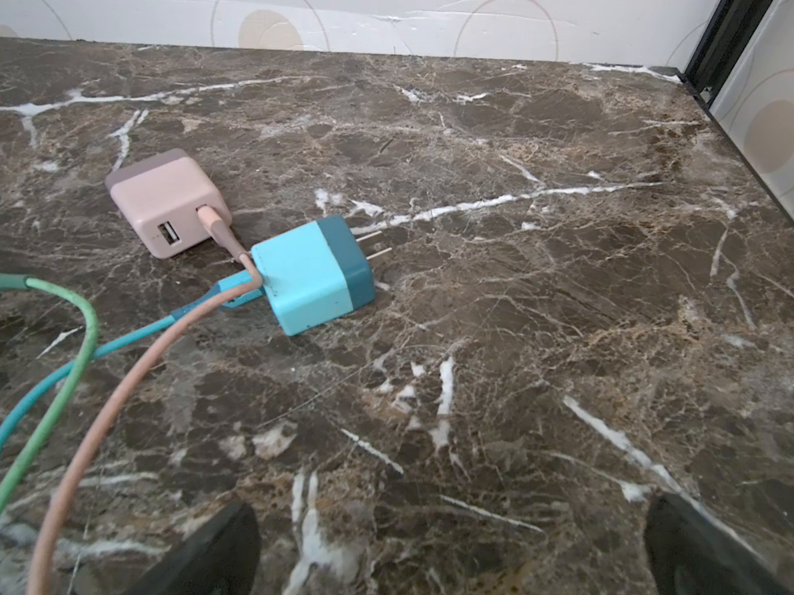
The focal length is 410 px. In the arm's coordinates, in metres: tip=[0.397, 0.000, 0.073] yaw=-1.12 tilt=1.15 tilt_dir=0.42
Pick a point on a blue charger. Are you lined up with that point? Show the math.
Blue charger: at (312, 263)
Going straight down, the gripper lands at: (438, 559)
Error right in the picture ≈ -0.059 m
Error up in the picture ≈ 0.102 m
Picture right, in the arm's axes = (cos(yaw), sin(yaw)) = (cos(-1.12), sin(-1.12)) = (0.436, -0.900)
Picture up, in the arm's axes = (-sin(yaw), cos(yaw)) = (0.900, 0.436)
Move = error right · picture right + error up · picture up = -0.059 · (0.436, -0.900) + 0.102 · (0.900, 0.436) = (0.066, 0.098) m
New position = tip + move = (0.397, 0.000) + (0.066, 0.098) = (0.463, 0.098) m
Distance to move = √(0.066² + 0.098²) = 0.118 m
Lined up (within 0.02 m)? 0.118 ≥ 0.02, so no
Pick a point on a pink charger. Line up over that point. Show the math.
Pink charger: at (161, 191)
Going straight down, the gripper lands at: (438, 559)
Error right in the picture ≈ -0.140 m
Error up in the picture ≈ 0.140 m
Picture right, in the arm's axes = (cos(yaw), sin(yaw)) = (cos(-1.12), sin(-1.12)) = (0.436, -0.900)
Picture up, in the arm's axes = (-sin(yaw), cos(yaw)) = (0.900, 0.436)
Move = error right · picture right + error up · picture up = -0.140 · (0.436, -0.900) + 0.140 · (0.900, 0.436) = (0.065, 0.187) m
New position = tip + move = (0.397, 0.000) + (0.065, 0.187) = (0.462, 0.187) m
Distance to move = √(0.065² + 0.187²) = 0.198 m
Lined up before moving (within 0.02 m)? 0.198 ≥ 0.02, so no
